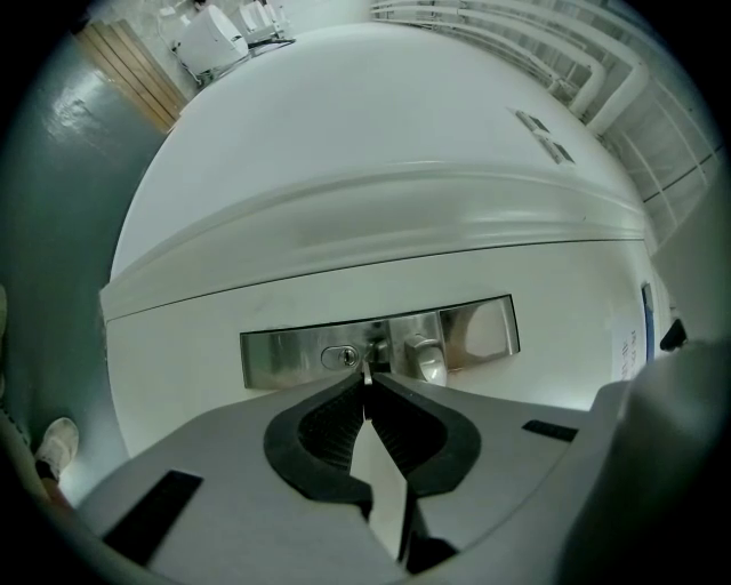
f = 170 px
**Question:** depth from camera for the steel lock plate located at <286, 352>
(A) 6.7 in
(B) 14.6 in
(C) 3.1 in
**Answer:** A

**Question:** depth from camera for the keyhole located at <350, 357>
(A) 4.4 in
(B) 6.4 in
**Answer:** B

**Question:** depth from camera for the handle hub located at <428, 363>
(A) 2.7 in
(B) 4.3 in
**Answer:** B

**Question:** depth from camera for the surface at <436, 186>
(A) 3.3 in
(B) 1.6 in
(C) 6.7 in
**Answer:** C

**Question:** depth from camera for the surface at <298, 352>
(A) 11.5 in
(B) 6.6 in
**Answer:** B

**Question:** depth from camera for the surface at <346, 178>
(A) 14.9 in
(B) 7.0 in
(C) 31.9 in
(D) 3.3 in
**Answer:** B

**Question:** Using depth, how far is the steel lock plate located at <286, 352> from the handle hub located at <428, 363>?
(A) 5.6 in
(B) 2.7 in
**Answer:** A

